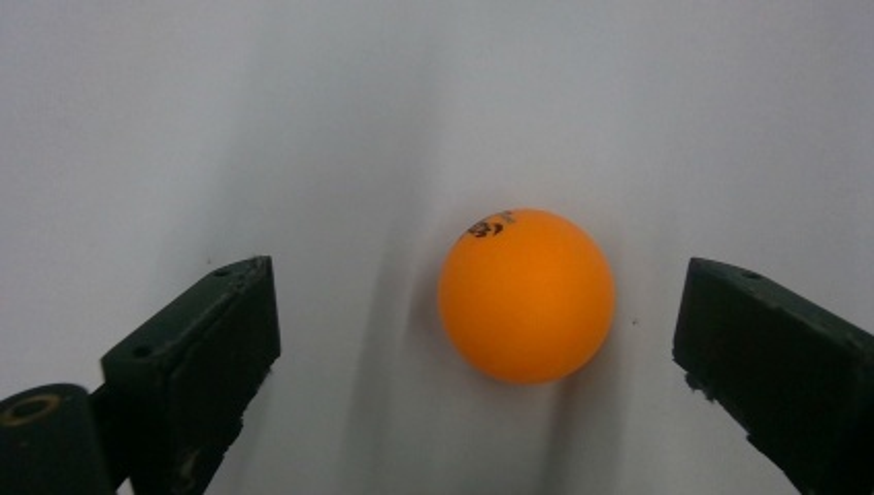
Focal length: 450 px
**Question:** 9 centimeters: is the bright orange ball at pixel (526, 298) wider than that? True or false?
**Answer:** false

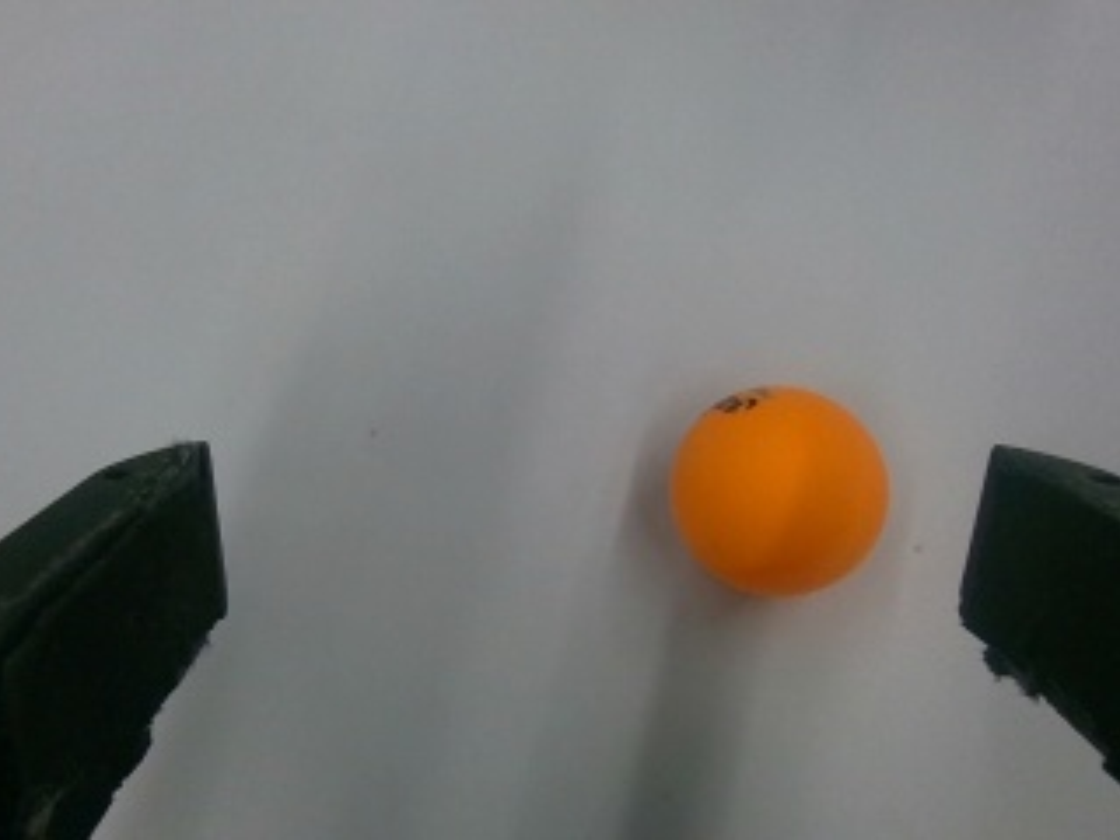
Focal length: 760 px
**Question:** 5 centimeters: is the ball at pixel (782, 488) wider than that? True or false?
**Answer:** false

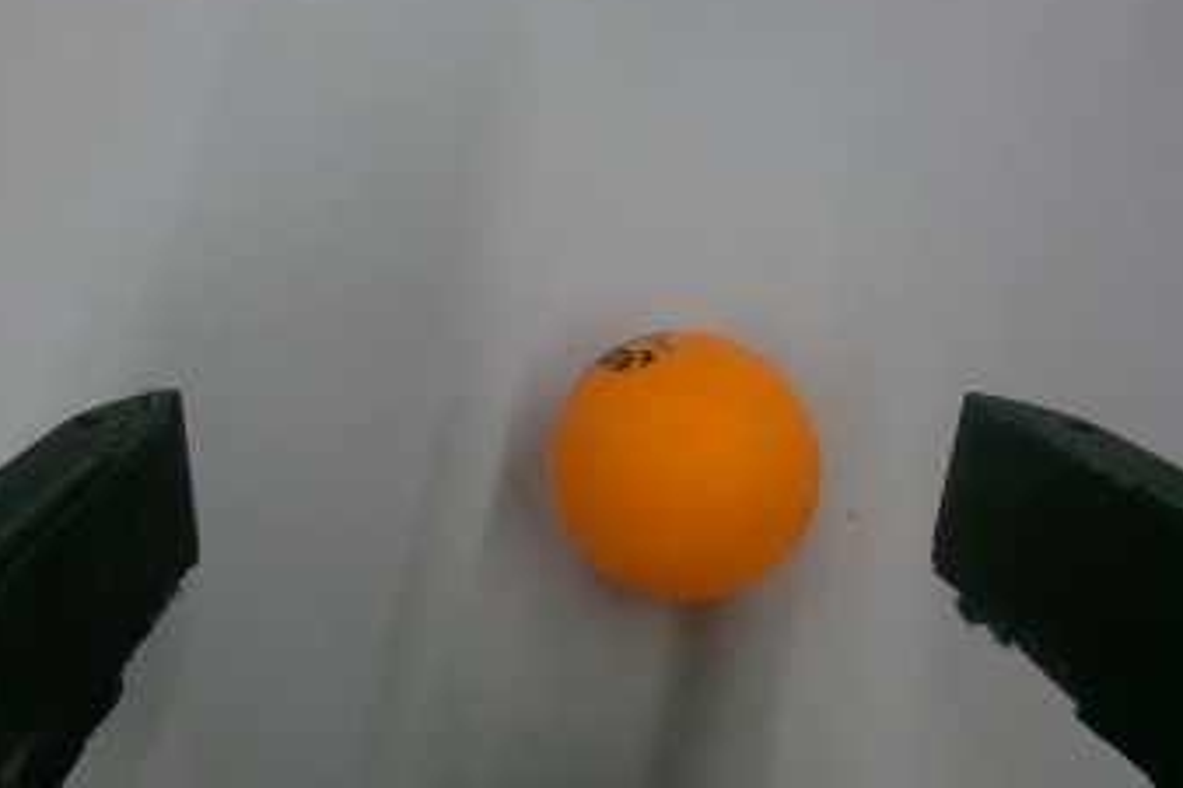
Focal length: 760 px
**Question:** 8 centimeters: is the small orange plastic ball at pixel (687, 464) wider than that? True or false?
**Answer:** false

